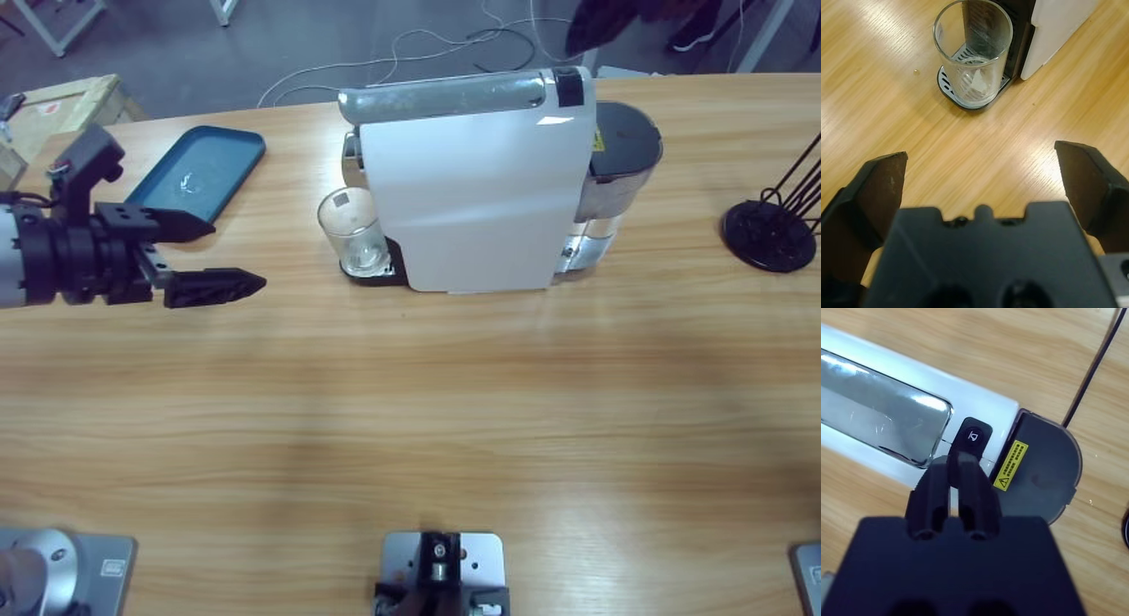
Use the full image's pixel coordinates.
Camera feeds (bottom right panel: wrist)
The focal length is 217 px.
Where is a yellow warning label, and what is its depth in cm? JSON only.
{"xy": [1011, 465], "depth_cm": 19.0}
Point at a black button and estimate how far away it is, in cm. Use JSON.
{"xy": [973, 437], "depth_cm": 14.0}
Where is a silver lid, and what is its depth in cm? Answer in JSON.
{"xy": [853, 404], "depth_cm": 15.1}
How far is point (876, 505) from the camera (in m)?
0.394
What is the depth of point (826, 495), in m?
0.407
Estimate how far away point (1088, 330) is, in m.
0.322
